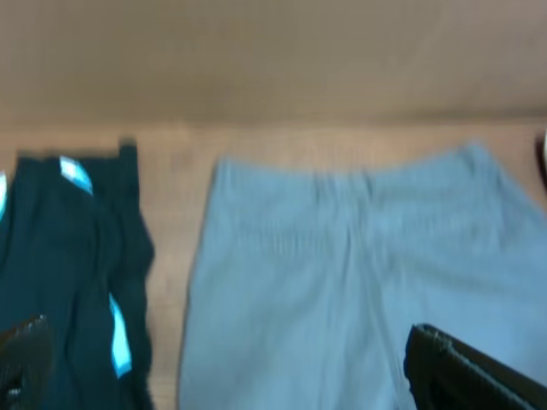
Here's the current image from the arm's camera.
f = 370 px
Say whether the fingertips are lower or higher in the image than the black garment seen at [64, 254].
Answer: lower
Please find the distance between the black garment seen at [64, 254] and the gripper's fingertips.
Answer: 442mm
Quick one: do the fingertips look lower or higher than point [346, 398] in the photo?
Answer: higher
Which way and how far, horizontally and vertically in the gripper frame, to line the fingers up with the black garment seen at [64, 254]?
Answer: left 217mm; down 195mm
